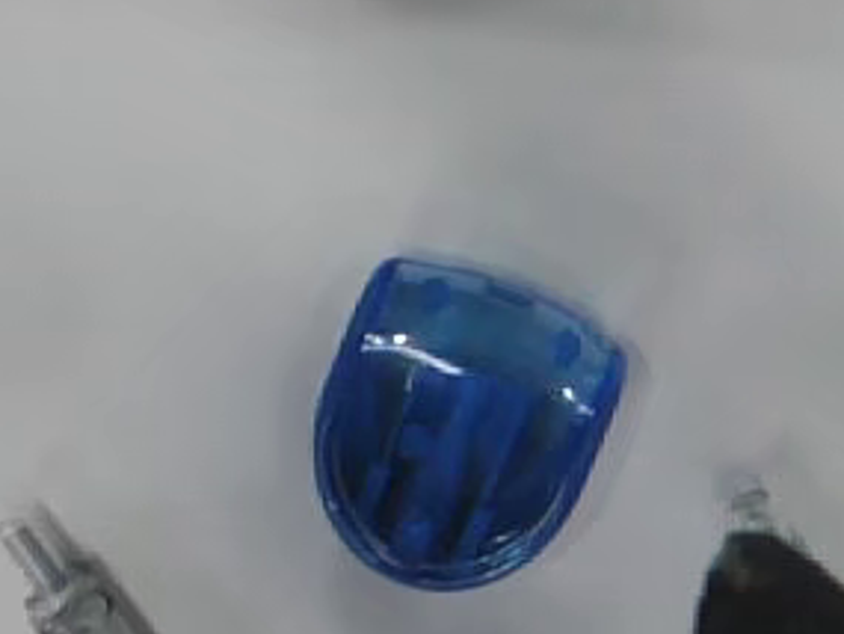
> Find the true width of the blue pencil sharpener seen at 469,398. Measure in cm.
3.6
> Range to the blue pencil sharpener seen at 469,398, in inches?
7.4
